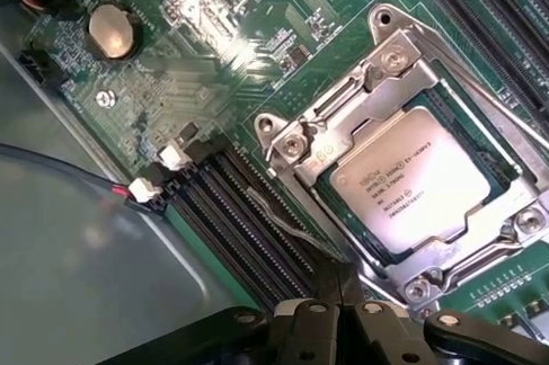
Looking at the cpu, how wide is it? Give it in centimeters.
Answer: roughly 4.3 centimetres
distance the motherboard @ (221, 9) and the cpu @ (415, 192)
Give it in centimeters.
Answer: roughly 9.6 centimetres
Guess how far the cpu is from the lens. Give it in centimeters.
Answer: roughly 15.2 centimetres
